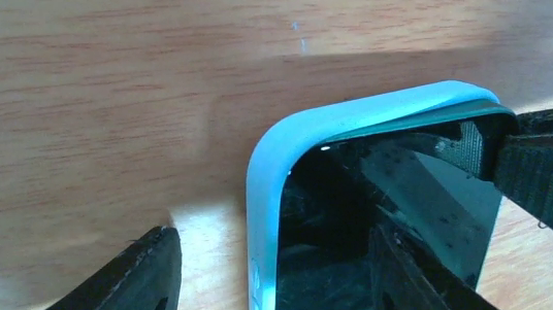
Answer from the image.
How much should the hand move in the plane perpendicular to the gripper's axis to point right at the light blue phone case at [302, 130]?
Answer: Right 0.2 inches / up 1.2 inches
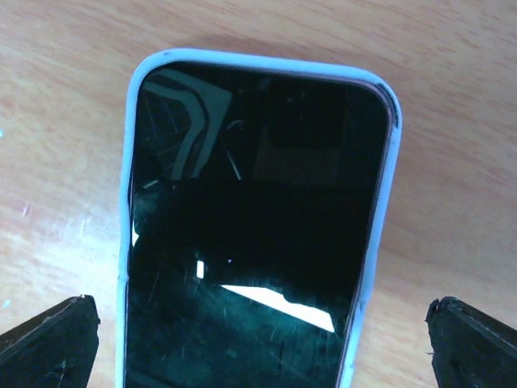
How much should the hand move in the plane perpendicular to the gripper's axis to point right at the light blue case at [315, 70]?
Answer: Right 0.6 inches / up 2.3 inches
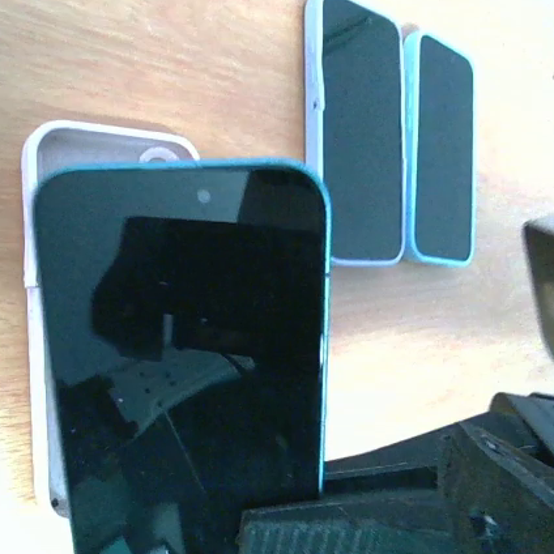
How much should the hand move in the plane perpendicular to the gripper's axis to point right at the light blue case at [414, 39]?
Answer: Right 5.1 inches / up 2.6 inches
